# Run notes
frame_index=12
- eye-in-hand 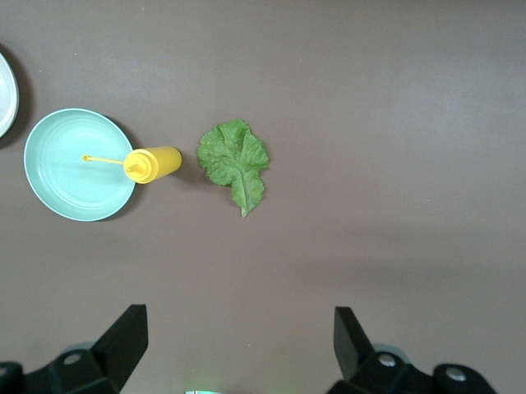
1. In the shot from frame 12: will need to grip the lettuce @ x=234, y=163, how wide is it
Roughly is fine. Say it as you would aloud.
Fifteen centimetres
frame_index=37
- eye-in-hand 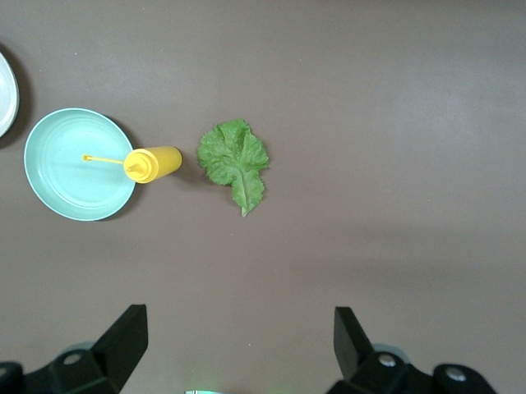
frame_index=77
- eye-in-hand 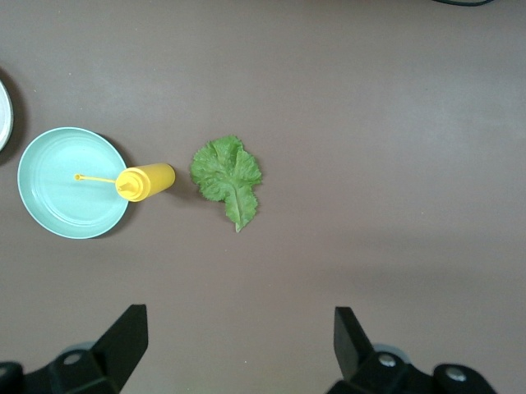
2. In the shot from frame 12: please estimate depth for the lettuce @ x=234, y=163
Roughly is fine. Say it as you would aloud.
Fifty-six centimetres
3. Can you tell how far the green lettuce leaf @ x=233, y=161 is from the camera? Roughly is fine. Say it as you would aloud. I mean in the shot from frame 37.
Fifty-six centimetres
